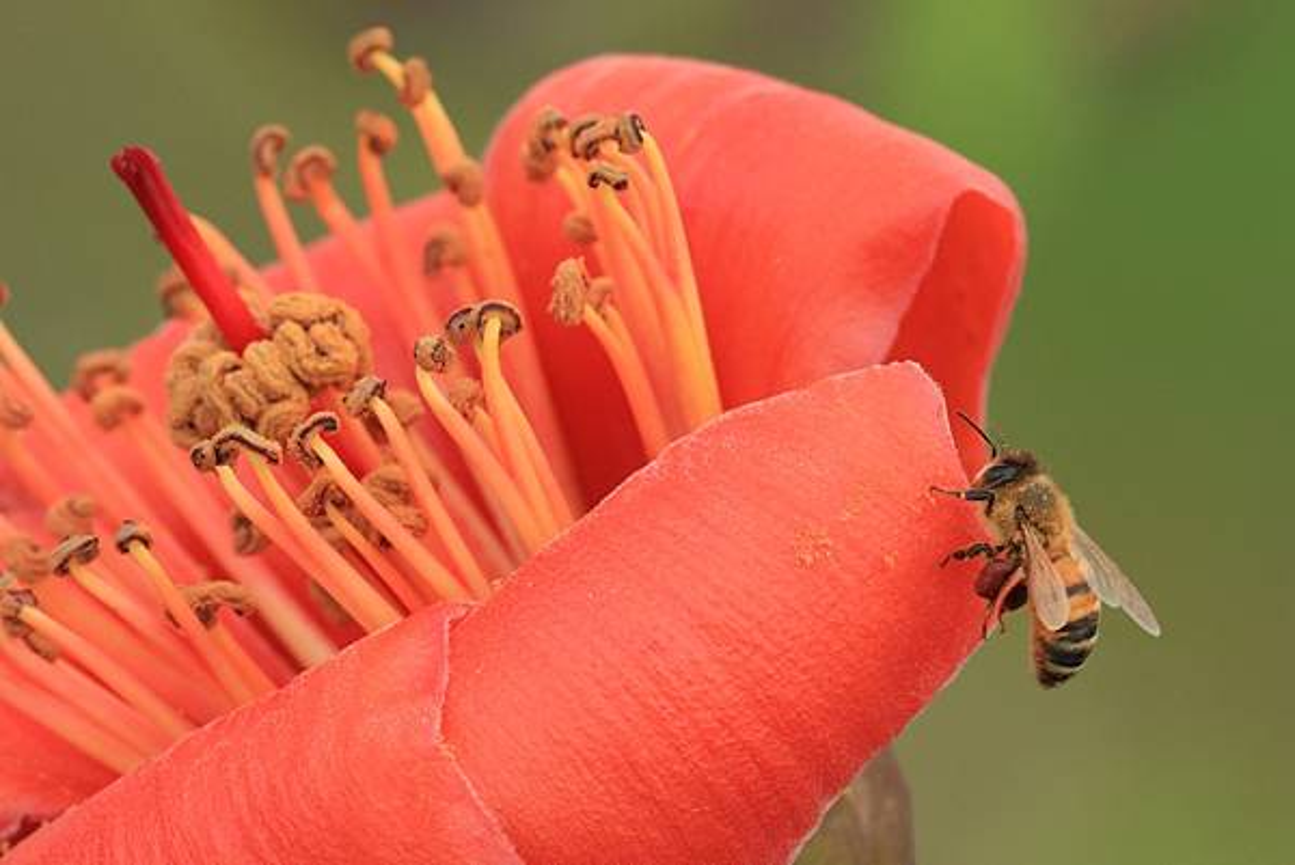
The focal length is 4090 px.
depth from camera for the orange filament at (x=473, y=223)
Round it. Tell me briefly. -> The camera is separated from the orange filament at (x=473, y=223) by 26 centimetres.
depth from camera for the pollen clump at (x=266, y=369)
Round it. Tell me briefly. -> The camera is separated from the pollen clump at (x=266, y=369) by 24 centimetres.
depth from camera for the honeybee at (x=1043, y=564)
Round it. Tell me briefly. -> The camera is separated from the honeybee at (x=1043, y=564) by 22 centimetres.
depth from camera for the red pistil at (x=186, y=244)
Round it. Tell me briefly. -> The camera is separated from the red pistil at (x=186, y=244) by 24 centimetres.
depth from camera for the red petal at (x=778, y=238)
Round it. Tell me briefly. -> The camera is separated from the red petal at (x=778, y=238) by 24 centimetres.
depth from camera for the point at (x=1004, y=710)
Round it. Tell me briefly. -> The camera is separated from the point at (x=1004, y=710) by 32 centimetres.
